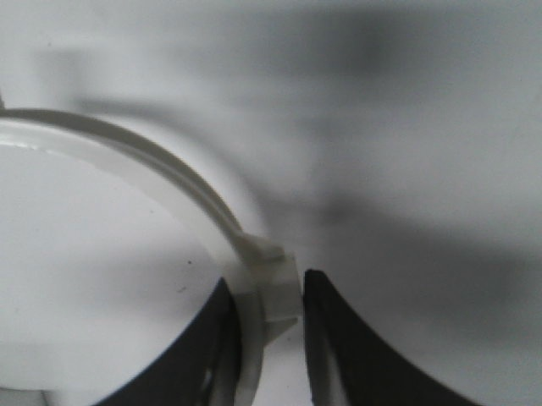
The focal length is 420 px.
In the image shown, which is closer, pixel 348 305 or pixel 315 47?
pixel 348 305

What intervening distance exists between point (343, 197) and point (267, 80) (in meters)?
0.046

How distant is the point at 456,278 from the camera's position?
14.9cm

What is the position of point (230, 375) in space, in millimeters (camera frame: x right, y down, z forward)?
(-6, 30, 69)

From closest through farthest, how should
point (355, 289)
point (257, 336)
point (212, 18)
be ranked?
point (257, 336), point (212, 18), point (355, 289)

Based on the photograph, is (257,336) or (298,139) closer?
(257,336)

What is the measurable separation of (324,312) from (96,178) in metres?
0.092

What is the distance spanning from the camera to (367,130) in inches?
5.35

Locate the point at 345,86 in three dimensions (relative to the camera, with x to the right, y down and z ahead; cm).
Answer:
(2.4, -3.4, 13.3)

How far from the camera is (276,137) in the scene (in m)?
0.137

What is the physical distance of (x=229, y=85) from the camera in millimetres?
133

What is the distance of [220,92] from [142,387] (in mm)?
92

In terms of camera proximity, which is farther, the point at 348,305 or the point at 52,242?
the point at 52,242

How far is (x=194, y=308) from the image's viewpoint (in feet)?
0.499

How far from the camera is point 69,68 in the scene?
0.131 m

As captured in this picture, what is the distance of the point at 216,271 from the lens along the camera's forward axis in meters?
0.149

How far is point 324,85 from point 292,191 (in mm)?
36

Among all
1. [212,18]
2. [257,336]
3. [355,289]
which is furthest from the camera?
[355,289]

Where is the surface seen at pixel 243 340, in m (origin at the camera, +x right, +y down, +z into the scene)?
(-0.005, 0.028, 0.081)

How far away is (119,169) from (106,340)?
3.61 inches

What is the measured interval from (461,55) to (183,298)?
0.123m

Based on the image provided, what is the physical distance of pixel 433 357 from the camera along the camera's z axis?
0.156m

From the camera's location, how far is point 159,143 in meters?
0.137
